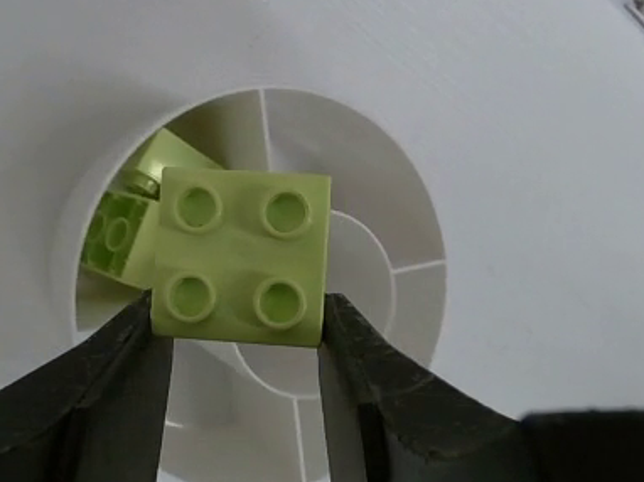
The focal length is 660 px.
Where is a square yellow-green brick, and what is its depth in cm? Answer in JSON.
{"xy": [241, 255], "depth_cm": 12.8}
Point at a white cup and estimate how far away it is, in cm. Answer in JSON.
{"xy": [385, 199], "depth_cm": 26.0}
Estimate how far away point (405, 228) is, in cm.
26.1
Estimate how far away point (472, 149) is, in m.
0.388
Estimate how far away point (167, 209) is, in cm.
12.9
